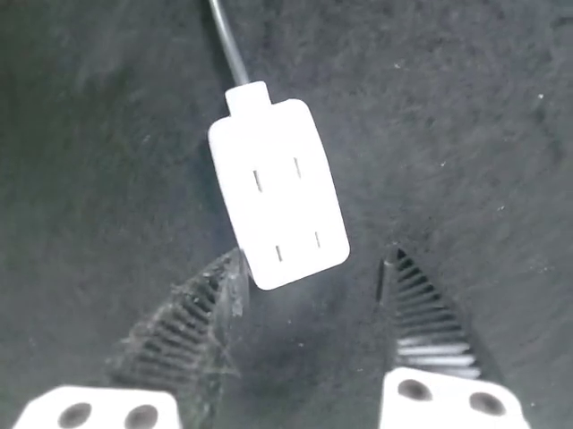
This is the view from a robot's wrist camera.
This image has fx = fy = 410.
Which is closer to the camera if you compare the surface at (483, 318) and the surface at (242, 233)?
surface at (242, 233)
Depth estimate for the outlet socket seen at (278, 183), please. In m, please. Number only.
0.119
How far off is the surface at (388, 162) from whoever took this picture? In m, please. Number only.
0.136
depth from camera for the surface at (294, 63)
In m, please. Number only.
0.122
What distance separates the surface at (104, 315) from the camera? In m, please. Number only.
0.131
